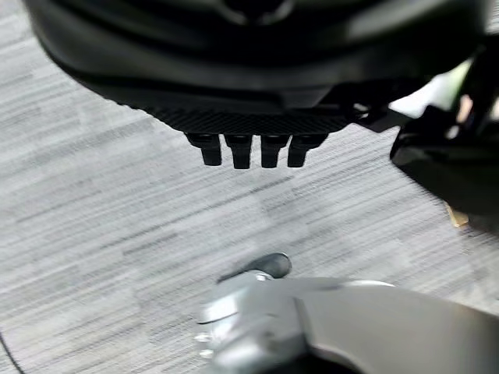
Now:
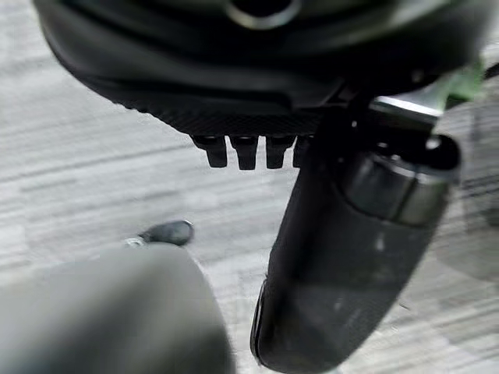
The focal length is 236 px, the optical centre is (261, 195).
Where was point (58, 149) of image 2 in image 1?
[155, 209]
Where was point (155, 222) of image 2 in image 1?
[256, 262]
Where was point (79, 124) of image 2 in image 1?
[171, 182]
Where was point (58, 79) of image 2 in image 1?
[144, 145]
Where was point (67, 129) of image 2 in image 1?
[160, 189]
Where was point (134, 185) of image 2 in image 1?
[230, 229]
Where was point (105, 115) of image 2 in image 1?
[193, 170]
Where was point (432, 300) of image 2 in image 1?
out of view
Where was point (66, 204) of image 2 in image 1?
[170, 259]
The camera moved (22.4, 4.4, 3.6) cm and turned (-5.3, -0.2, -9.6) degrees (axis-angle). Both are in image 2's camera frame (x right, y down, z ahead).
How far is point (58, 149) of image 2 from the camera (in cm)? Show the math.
Same point in image 1: (155, 209)
Lens distortion: small
Without the rotation = (155, 209) rotated by (5.3, 0.2, 9.6) degrees = (157, 169)
Disparity in x = 157 - 58 = 99 px
Pixels from centre = 157 - 261 = -104 px
Depth = (focal length × move right - pixels from centre × move ahead) / disparity = (236 × 22.4 - (-104) × 3.6) / 99 = (5286.4 - (-374.4)) / 99 = 5660.8 / 99 = 57.2 cm
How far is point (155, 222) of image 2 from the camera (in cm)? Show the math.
Same point in image 1: (256, 262)
Lens distortion: small
Without the rotation = (256, 262) rotated by (5.3, 0.2, 9.6) degrees = (248, 237)
Disparity in x = 248 - 155 = 93 px
Pixels from centre = 248 - 261 = -13 px
Depth = (focal length × move right - pixels from centre × move ahead) / disparity = (236 × 22.4 - (-13) × 3.6) / 93 = (5286.4 - (-46.8)) / 93 = 5333.2 / 93 = 57.3 cm
